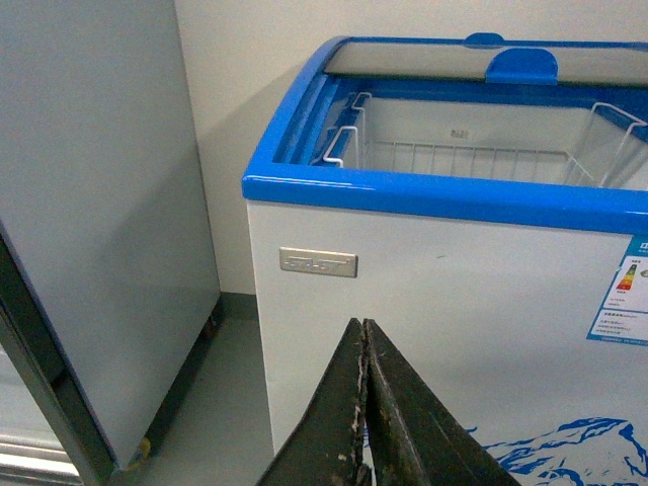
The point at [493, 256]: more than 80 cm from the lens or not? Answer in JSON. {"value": false}
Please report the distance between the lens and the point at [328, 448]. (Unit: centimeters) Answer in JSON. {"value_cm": 6.1}
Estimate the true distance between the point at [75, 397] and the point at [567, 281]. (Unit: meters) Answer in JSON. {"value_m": 0.696}
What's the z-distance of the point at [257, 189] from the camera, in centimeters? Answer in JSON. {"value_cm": 33.8}
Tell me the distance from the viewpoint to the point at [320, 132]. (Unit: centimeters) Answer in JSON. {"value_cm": 44.8}
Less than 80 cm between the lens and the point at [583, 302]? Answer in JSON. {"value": true}
